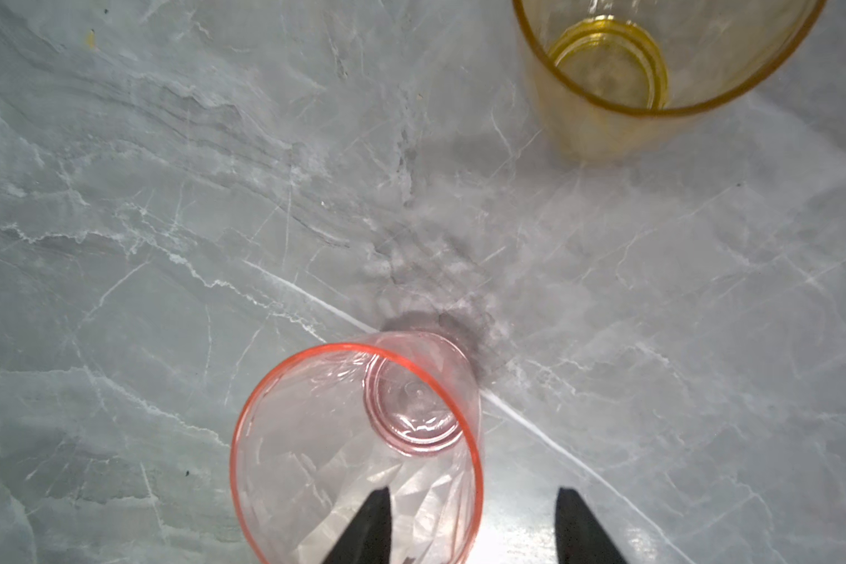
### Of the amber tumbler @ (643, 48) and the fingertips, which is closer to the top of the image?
the amber tumbler @ (643, 48)

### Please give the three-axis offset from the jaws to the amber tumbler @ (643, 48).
right: 87 mm, up: 106 mm, forward: 151 mm

